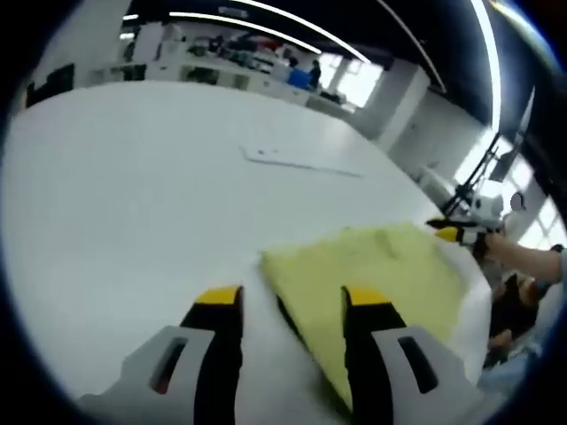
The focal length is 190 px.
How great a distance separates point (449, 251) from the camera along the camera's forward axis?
14.41 inches

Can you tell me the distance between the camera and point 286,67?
214.5cm

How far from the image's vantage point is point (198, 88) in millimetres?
540

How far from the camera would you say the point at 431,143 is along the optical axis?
136.34 inches

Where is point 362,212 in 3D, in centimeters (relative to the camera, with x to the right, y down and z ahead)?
(12.3, 0.7, 30.6)

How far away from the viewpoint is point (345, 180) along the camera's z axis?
0.371 metres

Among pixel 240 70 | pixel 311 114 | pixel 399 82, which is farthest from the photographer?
pixel 399 82

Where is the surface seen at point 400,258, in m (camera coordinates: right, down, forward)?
(0.168, 0.077, 0.246)

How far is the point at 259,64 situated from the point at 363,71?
297.4 centimetres

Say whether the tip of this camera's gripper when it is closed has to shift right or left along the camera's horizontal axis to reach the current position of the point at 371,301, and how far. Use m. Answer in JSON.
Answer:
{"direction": "right", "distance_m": 0.046}

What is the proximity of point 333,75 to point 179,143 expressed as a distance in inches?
240.29

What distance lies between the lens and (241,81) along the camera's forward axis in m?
1.936

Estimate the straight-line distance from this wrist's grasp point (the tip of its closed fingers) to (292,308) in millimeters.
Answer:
33

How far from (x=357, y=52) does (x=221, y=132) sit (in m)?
5.852

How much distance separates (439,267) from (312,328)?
0.313 m

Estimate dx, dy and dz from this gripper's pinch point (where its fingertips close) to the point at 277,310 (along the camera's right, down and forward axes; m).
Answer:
(-0.008, 0.033, 0.012)

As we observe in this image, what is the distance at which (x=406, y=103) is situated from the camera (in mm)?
3168

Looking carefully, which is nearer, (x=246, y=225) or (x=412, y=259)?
(x=246, y=225)

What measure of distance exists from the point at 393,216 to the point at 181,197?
372 mm

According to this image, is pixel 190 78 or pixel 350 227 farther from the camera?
pixel 190 78

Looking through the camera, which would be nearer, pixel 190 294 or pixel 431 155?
pixel 190 294

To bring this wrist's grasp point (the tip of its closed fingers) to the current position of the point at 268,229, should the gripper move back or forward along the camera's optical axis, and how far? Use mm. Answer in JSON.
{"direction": "forward", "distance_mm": 74}

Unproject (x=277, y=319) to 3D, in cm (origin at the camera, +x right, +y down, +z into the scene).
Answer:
(-1.0, 8.8, 13.1)

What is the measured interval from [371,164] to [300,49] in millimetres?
6148

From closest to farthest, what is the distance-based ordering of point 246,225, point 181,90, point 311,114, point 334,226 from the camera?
1. point 246,225
2. point 334,226
3. point 181,90
4. point 311,114

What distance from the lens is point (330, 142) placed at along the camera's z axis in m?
0.536

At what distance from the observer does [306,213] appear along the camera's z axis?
0.793 ft
